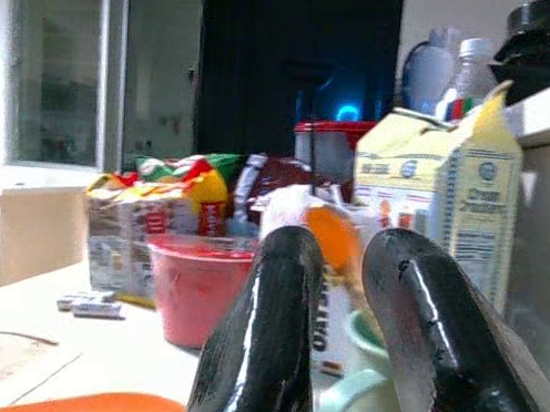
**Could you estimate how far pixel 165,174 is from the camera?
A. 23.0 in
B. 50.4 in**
A

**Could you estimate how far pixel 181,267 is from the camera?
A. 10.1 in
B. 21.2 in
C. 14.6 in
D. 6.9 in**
C

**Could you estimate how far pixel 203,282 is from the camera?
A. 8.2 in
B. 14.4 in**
B

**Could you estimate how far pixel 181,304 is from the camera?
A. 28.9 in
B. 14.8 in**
B

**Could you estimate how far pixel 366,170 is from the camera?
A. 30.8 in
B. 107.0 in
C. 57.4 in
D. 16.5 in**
D

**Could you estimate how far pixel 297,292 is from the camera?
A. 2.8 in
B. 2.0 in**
A

